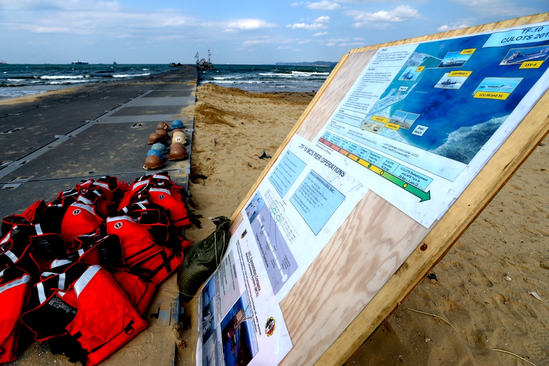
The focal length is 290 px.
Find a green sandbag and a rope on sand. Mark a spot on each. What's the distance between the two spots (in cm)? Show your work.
Green sandbag: pixel (203, 259), depth ≈ 146.4 cm
Rope on sand: pixel (432, 315), depth ≈ 143.7 cm
Difference across the image ≈ 115.2 cm
Depth difference = 146.4 - 143.7 = 2.7 cm
Distance = sqrt(difference across the image^2 + depth difference^2) = sqrt(115.2^2 + 2.7^2) = 115.2 cm
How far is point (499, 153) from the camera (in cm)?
70.1
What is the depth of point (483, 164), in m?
0.712
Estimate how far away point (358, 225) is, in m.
0.862
